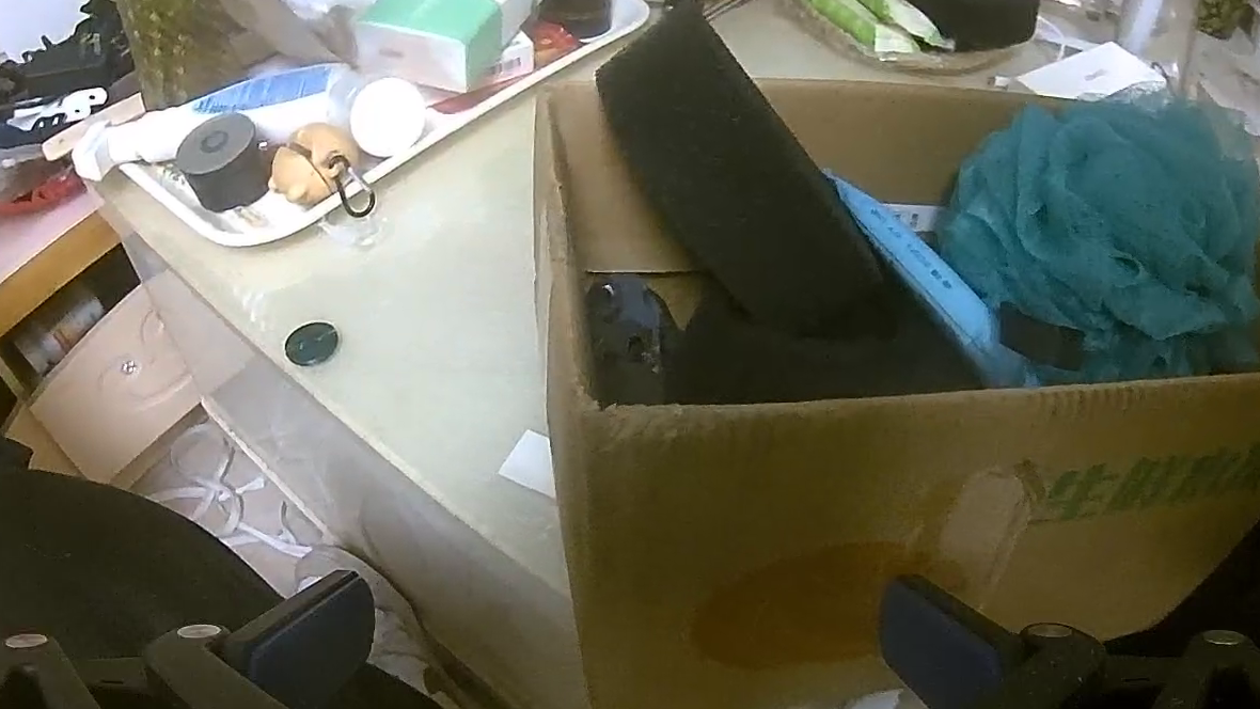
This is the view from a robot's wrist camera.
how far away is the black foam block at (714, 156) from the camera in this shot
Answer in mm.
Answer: roughly 247 mm
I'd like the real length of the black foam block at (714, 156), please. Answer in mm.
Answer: roughly 112 mm
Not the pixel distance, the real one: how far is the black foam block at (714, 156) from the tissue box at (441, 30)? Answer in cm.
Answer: roughly 32.7 cm
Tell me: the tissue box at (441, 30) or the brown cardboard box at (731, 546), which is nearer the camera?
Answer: the brown cardboard box
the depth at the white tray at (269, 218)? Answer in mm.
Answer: roughly 466 mm
